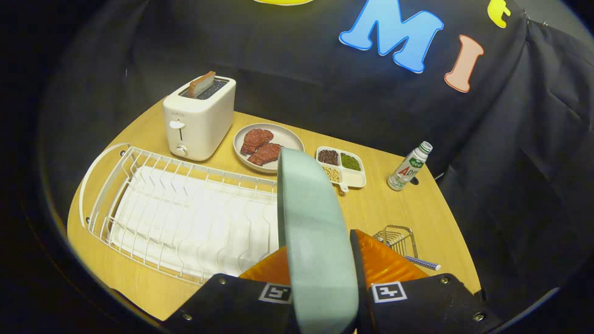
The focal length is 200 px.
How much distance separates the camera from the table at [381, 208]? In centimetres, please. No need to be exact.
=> Looks like 52 cm.
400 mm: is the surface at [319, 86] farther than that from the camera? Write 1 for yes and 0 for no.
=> 1
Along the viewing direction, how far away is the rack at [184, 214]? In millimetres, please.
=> About 359 mm.
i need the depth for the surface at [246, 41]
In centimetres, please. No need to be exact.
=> 50 cm or so.
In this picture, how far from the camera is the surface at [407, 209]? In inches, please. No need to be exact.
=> Close to 21 in.
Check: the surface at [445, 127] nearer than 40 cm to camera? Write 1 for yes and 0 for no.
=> 0
